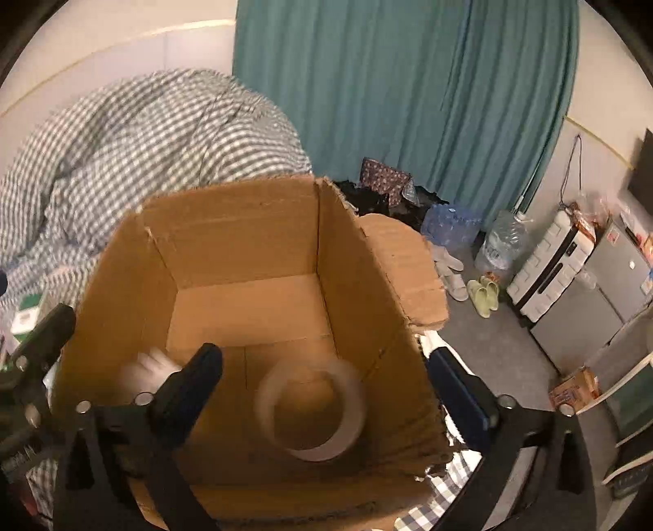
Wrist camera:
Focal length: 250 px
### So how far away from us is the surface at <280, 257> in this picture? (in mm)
About 328 mm.

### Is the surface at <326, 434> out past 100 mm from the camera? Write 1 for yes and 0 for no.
1

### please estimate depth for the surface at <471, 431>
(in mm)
It's roughly 63 mm from the lens.

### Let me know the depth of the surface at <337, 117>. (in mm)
Close to 1388 mm.

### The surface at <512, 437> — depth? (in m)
0.046 m from the camera.

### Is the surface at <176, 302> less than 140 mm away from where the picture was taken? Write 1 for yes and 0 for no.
0

